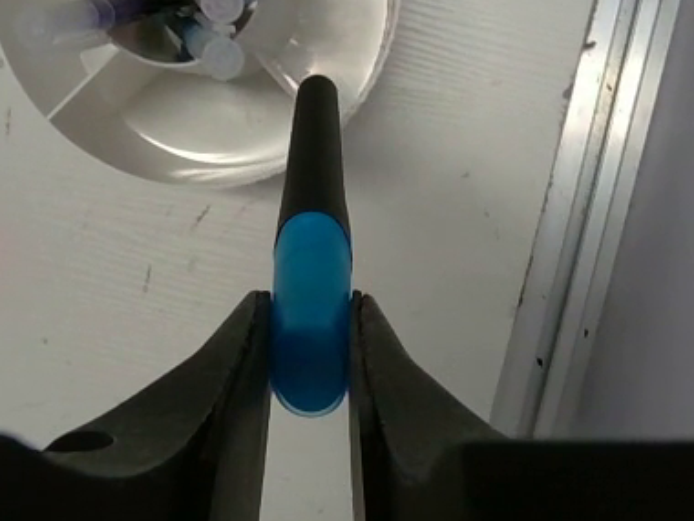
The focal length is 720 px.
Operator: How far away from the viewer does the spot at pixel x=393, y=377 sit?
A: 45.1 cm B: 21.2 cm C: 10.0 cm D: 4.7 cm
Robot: C
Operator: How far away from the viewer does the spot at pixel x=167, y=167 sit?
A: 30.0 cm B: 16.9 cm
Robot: A
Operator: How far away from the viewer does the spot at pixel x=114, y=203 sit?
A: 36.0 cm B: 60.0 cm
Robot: A
